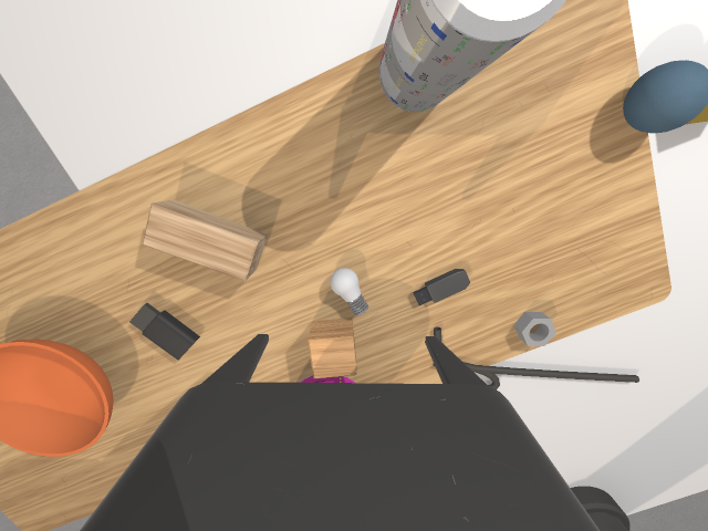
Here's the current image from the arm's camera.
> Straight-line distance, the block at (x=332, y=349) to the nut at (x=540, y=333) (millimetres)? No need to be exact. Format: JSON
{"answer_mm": 181}
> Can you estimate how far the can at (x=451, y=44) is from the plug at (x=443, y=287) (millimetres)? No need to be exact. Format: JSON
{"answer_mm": 177}
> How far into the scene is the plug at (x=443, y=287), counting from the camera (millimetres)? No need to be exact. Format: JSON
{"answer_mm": 257}
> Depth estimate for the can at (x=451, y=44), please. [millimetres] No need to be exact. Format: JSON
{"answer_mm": 114}
